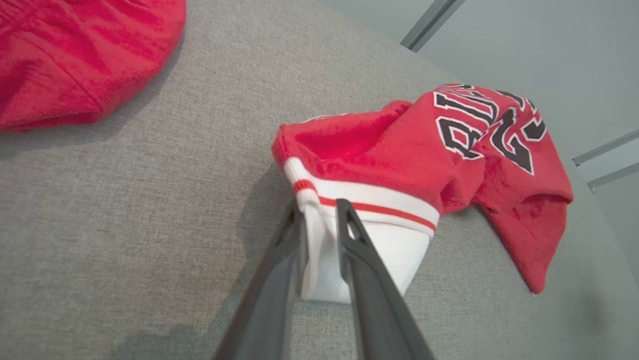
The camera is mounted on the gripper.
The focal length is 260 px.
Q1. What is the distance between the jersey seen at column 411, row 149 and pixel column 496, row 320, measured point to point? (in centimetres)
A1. 18.2 cm

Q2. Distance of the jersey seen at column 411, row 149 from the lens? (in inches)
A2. 5.9 in

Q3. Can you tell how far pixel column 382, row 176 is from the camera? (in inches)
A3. 5.3 in

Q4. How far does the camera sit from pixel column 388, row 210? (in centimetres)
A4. 13.3 cm

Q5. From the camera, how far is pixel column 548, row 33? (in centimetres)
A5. 61.4 cm

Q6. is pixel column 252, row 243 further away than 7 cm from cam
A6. Yes

